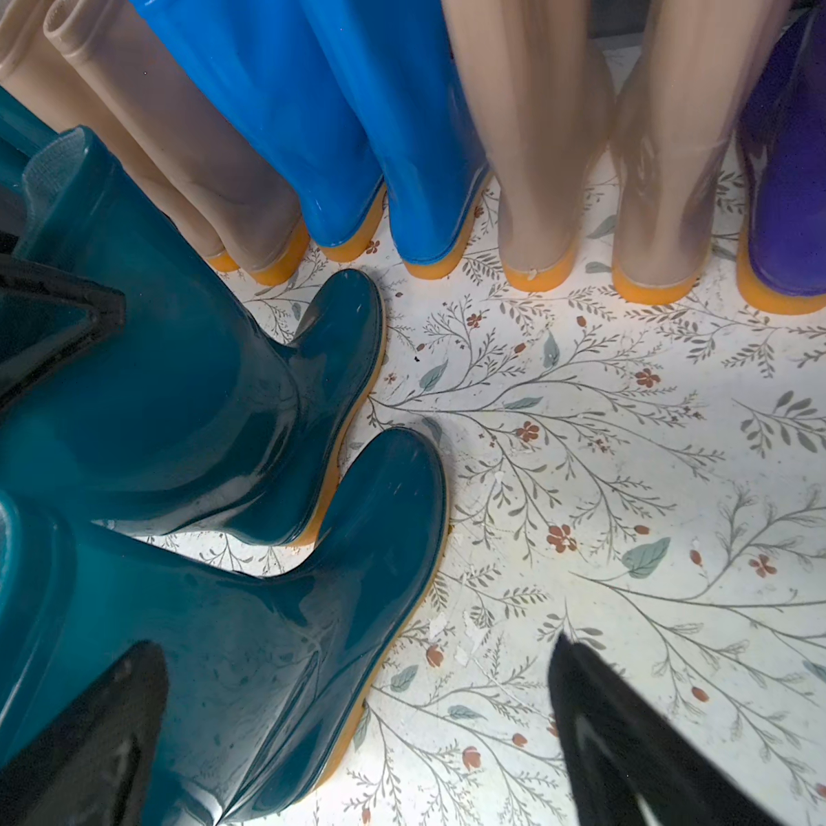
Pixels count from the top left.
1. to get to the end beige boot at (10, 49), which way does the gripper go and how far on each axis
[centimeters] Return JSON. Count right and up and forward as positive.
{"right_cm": -25.1, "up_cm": 15.1, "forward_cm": 33.0}
